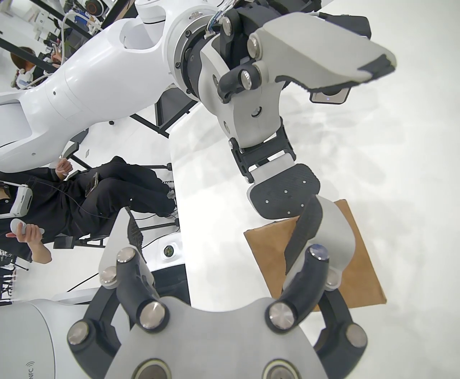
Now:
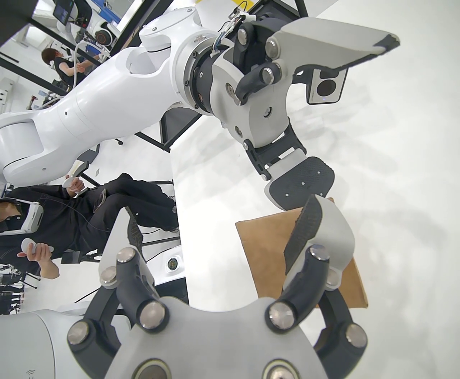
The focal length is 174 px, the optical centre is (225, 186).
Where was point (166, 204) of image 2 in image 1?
[160, 189]
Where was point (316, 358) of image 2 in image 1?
on the gripper
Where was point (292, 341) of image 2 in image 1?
on the gripper
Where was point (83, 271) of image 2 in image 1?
[76, 257]
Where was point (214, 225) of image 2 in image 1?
[215, 219]
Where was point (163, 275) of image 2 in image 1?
[159, 261]
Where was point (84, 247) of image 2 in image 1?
[77, 232]
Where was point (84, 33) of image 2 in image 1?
[73, 2]
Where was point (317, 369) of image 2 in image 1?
on the gripper
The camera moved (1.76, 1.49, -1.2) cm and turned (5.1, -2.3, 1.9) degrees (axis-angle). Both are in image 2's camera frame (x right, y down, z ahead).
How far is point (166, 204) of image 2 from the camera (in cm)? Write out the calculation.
Same point in image 1: (160, 189)
Lens distortion: small
Corrected for the turn = (160, 189) rotated by (-5.1, 2.3, -1.9) degrees = (168, 206)
Parallax in x = 168 - 166 = 2 px, too small to triangulate
Depth by eye ≈ 101.4 cm
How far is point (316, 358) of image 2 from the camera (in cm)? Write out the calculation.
Same point in image 1: it moves with the camera, so can't triangulate
Depth by eye ≈ 4.9 cm
